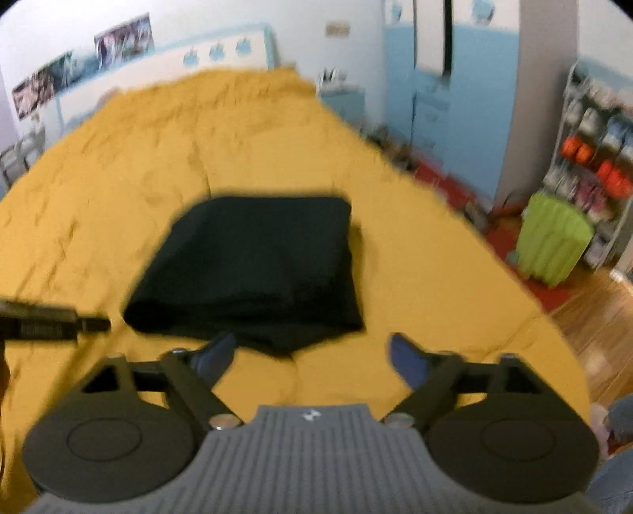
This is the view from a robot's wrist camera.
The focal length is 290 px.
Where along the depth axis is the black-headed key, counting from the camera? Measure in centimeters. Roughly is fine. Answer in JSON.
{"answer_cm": null}
Where in the image can you see a red rug? Answer in JSON.
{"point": [510, 233]}
What's the z-distance of pixel (286, 38) from the camera? Measure in centimeters. Roughly is fine. Answer in JSON.
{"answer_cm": 156}
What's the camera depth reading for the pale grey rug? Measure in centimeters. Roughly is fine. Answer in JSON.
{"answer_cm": null}
